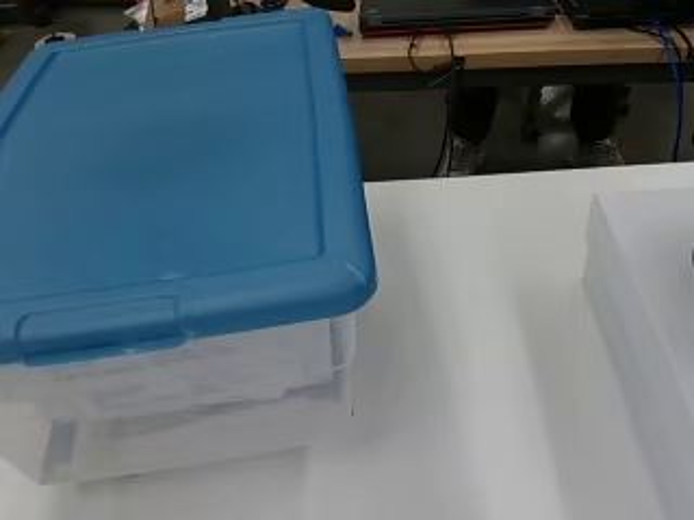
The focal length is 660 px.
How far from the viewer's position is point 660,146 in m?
2.239

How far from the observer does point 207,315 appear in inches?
13.77

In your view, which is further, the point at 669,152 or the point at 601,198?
the point at 669,152

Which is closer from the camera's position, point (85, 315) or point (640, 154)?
point (85, 315)

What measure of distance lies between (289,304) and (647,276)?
0.949ft

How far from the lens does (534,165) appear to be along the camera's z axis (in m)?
2.228

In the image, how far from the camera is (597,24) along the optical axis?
1205mm

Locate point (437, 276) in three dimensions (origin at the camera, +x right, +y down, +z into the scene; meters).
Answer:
(0.086, 0.016, 0.652)

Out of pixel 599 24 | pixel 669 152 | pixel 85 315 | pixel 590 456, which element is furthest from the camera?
pixel 669 152

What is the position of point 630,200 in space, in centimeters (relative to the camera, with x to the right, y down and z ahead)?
(23.5, -5.0, 55.7)

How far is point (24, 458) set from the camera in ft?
1.482

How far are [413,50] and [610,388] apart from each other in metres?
0.829

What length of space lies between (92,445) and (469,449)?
273 millimetres

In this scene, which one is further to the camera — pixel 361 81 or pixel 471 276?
pixel 361 81

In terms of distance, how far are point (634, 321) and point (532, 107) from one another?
79.24 inches

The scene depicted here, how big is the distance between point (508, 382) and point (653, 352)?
0.411 feet

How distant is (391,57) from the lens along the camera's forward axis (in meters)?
1.191

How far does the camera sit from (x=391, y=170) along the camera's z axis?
2296 mm

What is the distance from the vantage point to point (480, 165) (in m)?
2.234

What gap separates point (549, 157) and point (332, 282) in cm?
205.5

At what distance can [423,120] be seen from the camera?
2.514m

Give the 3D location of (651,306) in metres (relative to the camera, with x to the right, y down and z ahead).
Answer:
(0.214, 0.033, 0.471)

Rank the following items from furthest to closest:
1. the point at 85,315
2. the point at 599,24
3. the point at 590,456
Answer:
1. the point at 599,24
2. the point at 590,456
3. the point at 85,315
